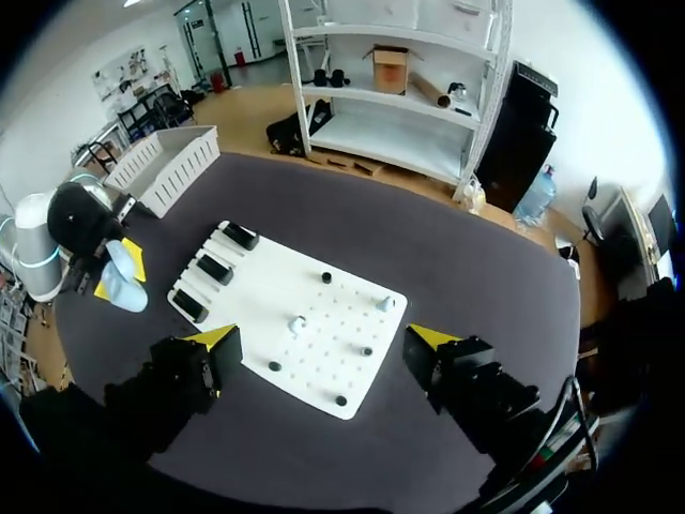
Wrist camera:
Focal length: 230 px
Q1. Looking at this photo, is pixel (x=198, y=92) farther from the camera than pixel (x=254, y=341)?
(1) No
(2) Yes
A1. 2

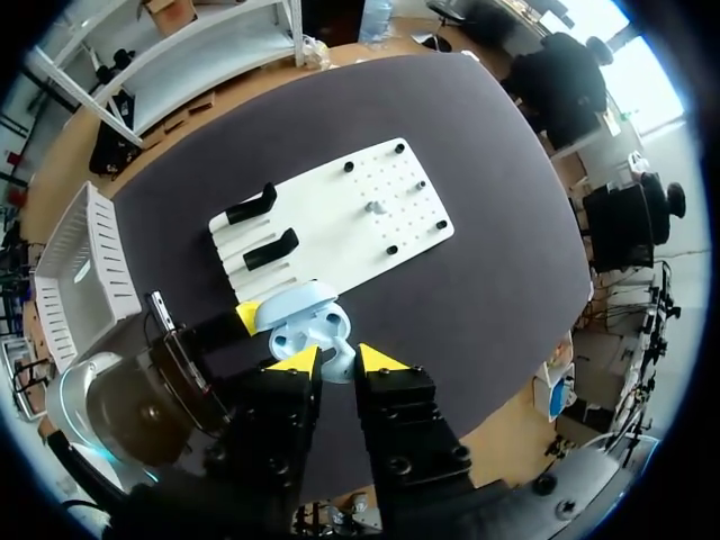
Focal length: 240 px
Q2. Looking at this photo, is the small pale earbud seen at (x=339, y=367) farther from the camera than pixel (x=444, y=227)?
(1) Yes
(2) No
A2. 2

